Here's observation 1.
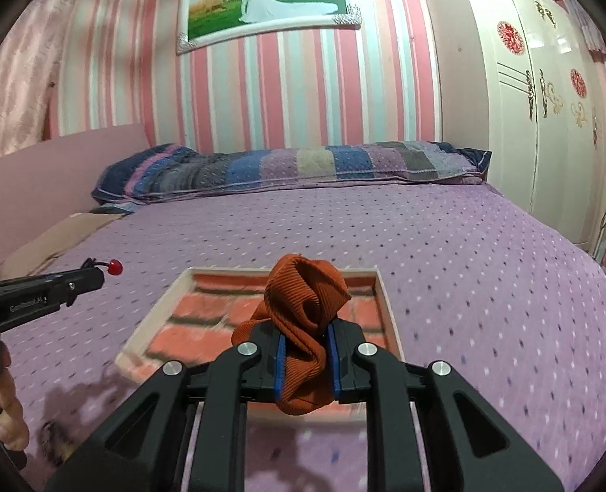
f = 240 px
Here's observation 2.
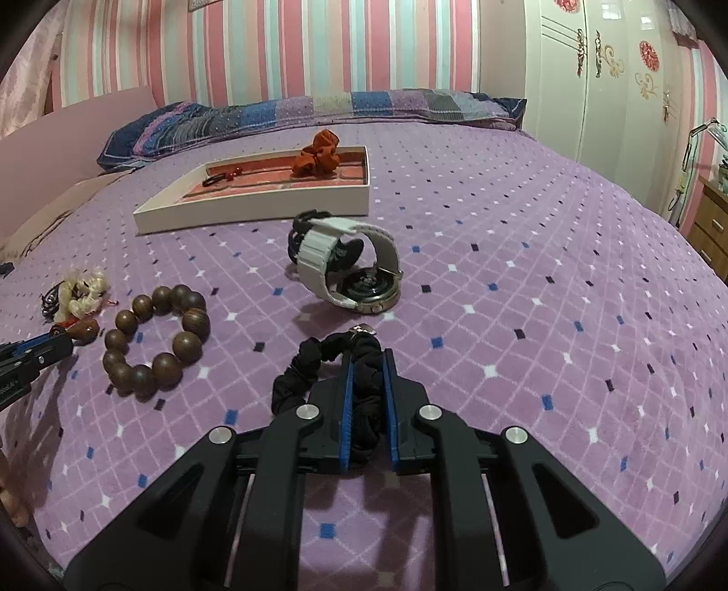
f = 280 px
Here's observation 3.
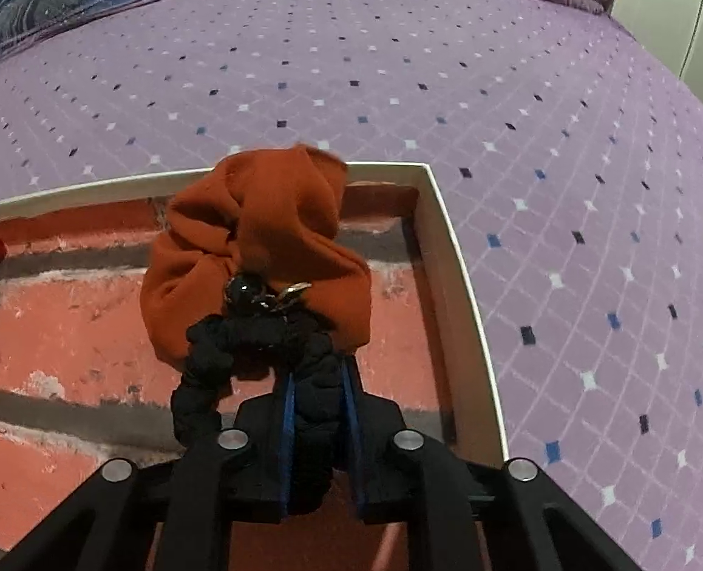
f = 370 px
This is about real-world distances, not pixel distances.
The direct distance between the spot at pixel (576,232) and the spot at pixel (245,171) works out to 6.8 inches.
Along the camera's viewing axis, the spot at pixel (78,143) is 8.4 inches out.
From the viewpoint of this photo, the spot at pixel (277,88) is 9.7 inches away.
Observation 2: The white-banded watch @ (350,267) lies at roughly 8.3 inches from the camera.
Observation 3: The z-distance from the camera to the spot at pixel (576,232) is 7.1 inches.
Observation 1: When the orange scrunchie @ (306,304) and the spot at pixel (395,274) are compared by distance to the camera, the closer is the orange scrunchie @ (306,304).
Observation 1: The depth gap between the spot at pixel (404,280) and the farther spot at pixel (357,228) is 7.9 inches.
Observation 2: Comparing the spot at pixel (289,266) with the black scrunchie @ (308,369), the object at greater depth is the spot at pixel (289,266).
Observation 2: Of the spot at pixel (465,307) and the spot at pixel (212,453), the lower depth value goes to the spot at pixel (212,453).
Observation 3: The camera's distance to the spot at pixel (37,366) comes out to 4.8 inches.
